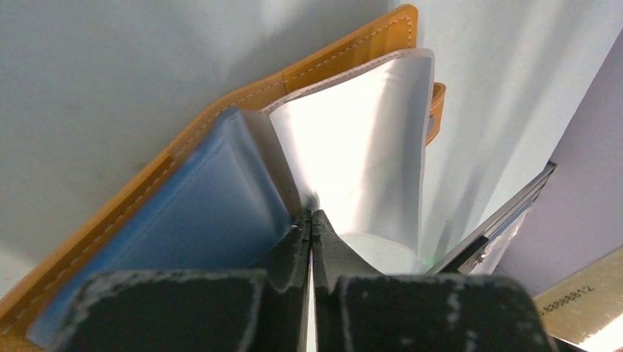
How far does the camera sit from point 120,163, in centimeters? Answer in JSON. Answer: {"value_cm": 8}
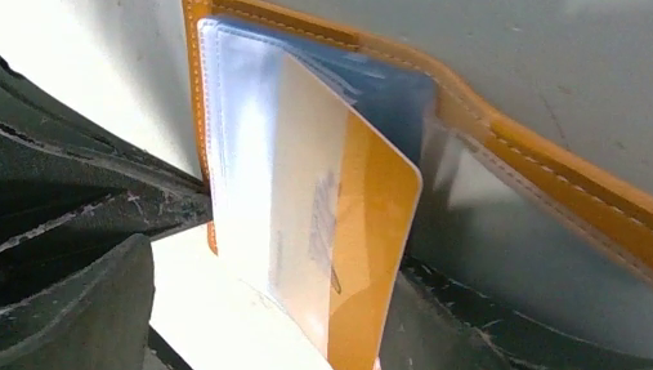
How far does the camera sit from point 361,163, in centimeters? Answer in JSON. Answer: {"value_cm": 13}
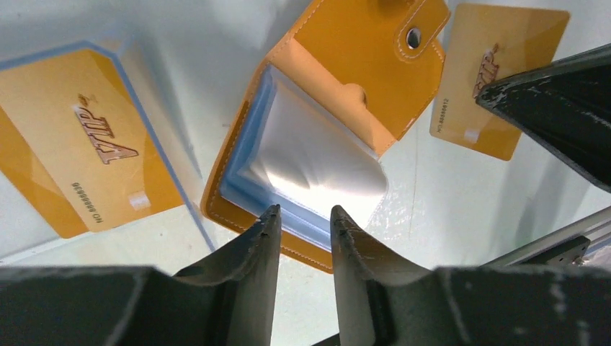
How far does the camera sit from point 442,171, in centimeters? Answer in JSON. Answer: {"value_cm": 25}
